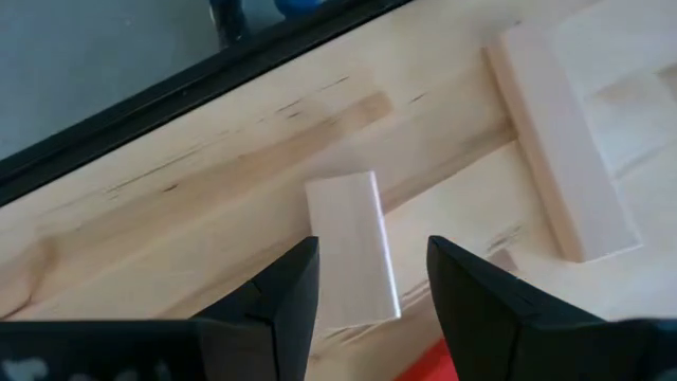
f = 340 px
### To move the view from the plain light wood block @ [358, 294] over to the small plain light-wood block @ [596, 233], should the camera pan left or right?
right

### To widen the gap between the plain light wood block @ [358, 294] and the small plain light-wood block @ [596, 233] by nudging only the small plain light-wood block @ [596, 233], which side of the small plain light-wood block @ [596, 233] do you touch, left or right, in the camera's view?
left

